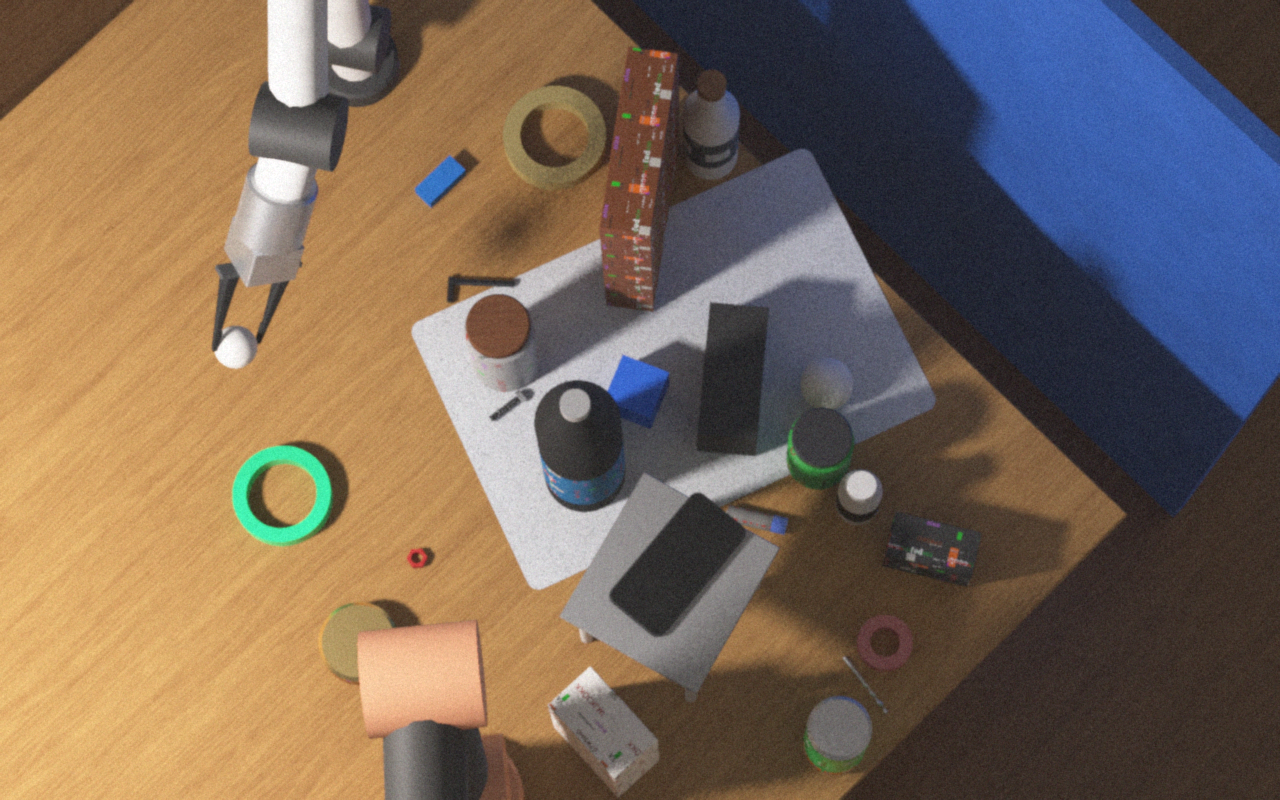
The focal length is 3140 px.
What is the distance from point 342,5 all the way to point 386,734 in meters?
0.83

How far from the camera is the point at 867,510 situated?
330.7 cm

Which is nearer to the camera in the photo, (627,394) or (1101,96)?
(1101,96)

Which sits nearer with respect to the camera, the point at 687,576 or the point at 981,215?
the point at 687,576

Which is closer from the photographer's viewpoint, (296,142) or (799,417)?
(296,142)

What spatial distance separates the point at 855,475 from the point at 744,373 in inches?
6.44

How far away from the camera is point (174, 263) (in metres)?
3.45

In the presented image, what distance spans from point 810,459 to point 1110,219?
0.43m

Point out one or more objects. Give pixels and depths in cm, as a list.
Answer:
- box [640,179]: 316.5 cm
- can [837,735]: 319.5 cm

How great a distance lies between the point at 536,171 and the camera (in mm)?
3448

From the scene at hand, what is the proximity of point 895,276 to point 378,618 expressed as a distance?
3.631 ft

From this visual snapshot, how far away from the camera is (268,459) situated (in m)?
3.37

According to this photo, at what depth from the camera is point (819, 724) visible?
319.8 cm

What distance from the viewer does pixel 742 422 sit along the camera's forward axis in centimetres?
332.0

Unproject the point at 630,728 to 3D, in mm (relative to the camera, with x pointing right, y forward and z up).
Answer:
(-10, 3160, -331)

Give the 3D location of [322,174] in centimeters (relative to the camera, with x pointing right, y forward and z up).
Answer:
(-35.2, 347.6, 25.0)

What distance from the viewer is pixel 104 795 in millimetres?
3313

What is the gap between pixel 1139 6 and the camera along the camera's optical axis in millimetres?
4237
